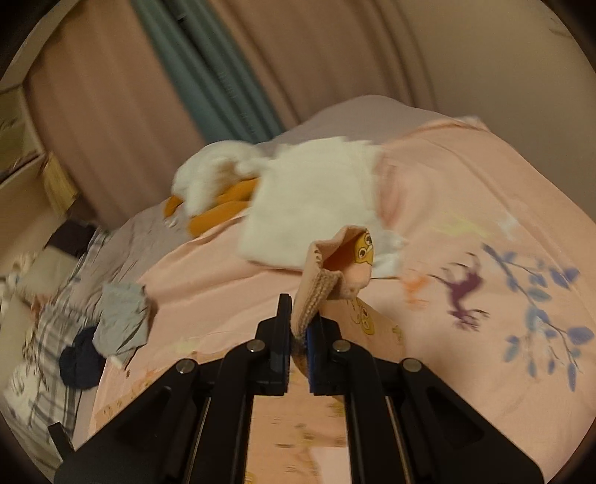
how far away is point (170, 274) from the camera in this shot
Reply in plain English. It's about 575 mm away.
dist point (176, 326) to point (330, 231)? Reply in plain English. roughly 460 mm
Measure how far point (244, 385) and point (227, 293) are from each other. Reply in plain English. Around 487 mm, point to point.
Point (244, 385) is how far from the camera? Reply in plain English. It's about 57 mm away.
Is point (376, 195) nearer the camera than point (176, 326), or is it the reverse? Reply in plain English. Point (376, 195) sits closer.
